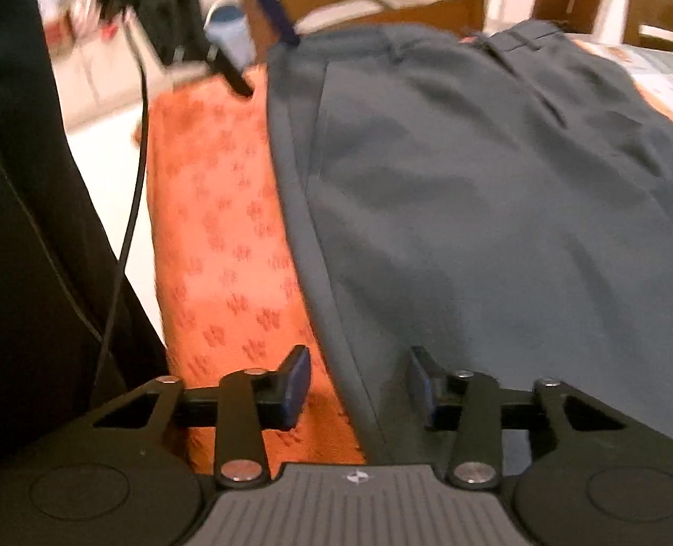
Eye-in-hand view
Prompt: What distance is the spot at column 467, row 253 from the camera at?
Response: 19.9 centimeters

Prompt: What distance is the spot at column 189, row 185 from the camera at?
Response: 26.6 centimeters

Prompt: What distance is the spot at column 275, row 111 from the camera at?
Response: 27.9 centimeters

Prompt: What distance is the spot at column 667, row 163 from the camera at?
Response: 26.1 centimeters

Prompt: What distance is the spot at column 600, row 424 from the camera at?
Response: 6.7 centimeters

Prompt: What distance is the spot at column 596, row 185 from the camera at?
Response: 22.7 centimeters

